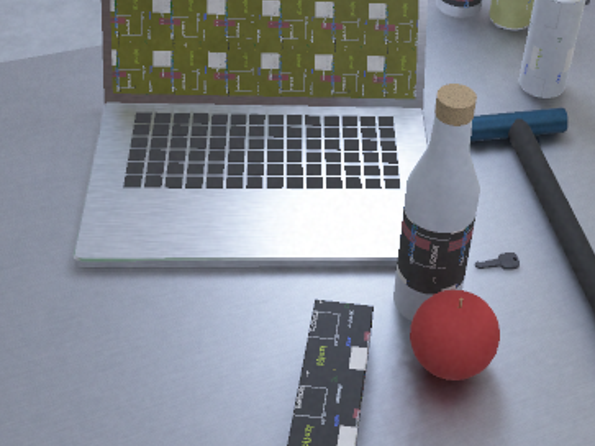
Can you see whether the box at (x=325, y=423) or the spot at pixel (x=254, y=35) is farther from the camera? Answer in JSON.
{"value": "spot at pixel (x=254, y=35)"}
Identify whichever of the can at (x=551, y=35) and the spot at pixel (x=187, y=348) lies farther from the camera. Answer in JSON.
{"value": "can at (x=551, y=35)"}
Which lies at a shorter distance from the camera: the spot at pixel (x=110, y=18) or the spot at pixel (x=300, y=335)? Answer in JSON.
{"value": "spot at pixel (x=300, y=335)"}
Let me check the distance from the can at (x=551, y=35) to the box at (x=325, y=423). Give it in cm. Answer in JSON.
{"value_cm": 51.2}
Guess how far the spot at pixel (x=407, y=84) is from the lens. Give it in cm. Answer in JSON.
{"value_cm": 110.6}
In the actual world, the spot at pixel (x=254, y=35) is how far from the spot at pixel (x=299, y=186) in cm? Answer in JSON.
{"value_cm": 17.7}
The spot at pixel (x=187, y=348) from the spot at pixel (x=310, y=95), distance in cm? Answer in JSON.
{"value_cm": 33.1}
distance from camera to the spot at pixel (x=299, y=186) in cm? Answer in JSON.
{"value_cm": 102.4}
